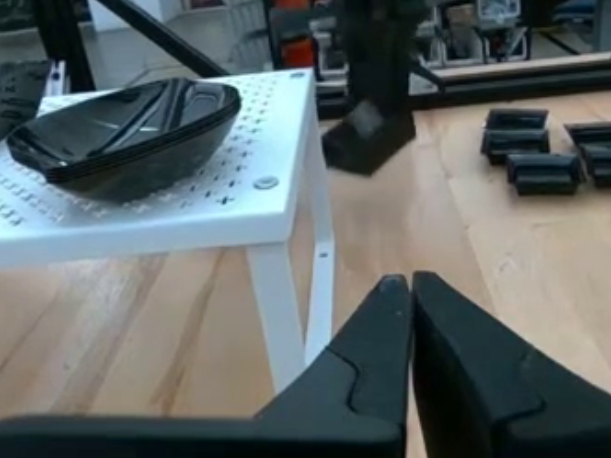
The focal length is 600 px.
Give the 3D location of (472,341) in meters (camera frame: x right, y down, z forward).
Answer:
(0.021, 0.014, 0.076)

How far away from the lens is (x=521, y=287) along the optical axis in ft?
1.242

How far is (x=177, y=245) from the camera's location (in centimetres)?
22.1

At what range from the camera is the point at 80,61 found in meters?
0.738

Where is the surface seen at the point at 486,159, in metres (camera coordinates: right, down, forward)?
(0.178, -0.068, 0.570)

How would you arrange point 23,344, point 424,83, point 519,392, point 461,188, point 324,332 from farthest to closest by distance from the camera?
point 424,83
point 461,188
point 23,344
point 324,332
point 519,392

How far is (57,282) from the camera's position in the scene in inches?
18.73

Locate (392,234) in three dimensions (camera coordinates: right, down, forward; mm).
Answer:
(69, 4, 465)

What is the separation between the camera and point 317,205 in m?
0.438

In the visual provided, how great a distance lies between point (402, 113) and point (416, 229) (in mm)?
102

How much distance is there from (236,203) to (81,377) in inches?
8.00

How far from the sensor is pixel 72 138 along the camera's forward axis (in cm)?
22.4

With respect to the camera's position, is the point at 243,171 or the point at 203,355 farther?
the point at 203,355

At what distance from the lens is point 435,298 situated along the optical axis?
0.091 metres

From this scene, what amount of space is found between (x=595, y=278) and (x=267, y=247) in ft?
0.824

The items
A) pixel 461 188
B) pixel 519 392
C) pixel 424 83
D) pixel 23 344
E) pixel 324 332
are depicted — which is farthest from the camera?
pixel 424 83

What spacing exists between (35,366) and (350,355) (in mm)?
362

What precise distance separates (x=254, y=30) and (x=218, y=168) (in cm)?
273.5

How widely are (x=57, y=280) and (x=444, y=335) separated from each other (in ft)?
1.484

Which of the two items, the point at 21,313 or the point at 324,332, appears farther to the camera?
the point at 21,313

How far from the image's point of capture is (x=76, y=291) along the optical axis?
1.510ft

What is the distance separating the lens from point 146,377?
0.358 meters

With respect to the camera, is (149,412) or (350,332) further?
(149,412)
